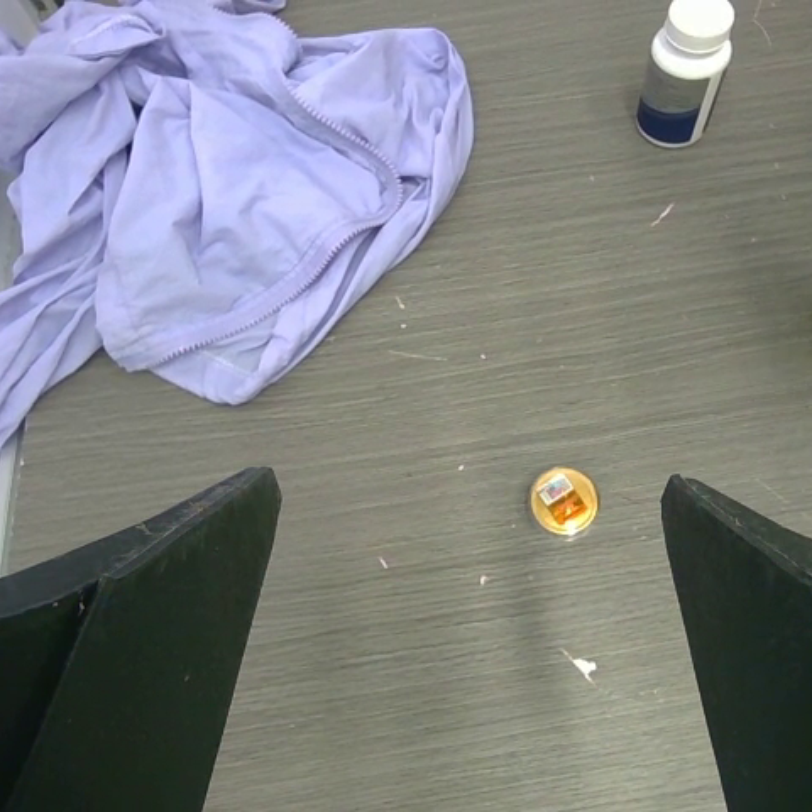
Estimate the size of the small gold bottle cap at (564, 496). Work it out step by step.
Physical size: about 3.8 cm
Edges: (564, 467), (564, 535)
Apparent size = 535 - 467 = 68 px
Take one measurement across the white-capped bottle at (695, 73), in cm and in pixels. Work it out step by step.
Physical size: about 4.5 cm
Edges: (651, 64), (722, 79)
Apparent size = sqrt((722 - 651)^2 + (79 - 64)^2) = 73 px
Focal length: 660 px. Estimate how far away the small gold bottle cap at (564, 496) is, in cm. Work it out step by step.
Distance from the camera = focal length * physical size / apparent size = 660 * 3.8 / 68 = 36.9 cm
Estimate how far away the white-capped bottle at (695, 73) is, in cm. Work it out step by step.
Distance from the camera = focal length * physical size / apparent size = 660 * 4.5 / 73 = 40.7 cm
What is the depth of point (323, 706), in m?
0.343
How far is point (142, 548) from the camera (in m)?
0.094
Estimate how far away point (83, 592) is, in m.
0.078
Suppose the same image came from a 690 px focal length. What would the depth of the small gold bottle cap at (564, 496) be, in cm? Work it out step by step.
Distance from the camera = focal length * physical size / apparent size = 690 * 3.8 / 68 = 38.6 cm
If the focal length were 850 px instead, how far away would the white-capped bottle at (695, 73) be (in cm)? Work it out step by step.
Distance from the camera = focal length * physical size / apparent size = 850 * 4.5 / 73 = 52.4 cm
